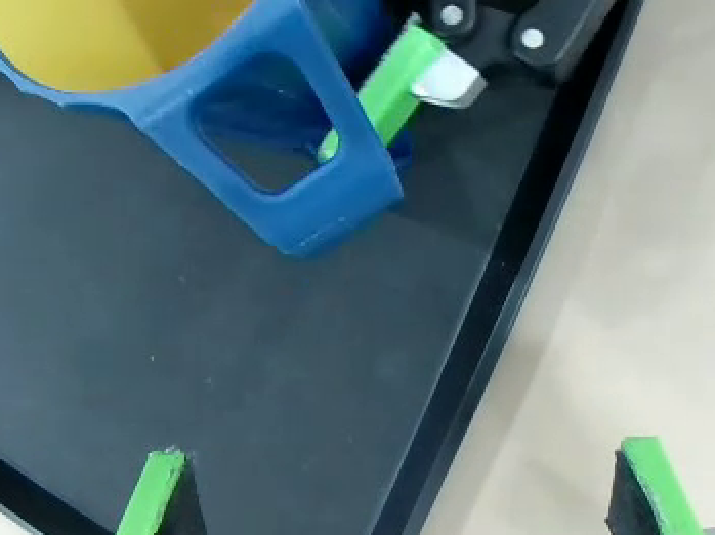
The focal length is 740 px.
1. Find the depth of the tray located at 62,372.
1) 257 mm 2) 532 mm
1
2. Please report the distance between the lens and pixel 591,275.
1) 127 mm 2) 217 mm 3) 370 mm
2
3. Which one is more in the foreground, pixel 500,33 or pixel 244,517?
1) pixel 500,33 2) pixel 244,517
1
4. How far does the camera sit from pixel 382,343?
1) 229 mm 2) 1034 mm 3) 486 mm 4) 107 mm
1
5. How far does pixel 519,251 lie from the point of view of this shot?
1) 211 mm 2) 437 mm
1
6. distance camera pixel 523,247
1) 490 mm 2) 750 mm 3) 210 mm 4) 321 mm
3
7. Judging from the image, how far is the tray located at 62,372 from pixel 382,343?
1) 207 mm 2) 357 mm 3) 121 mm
3
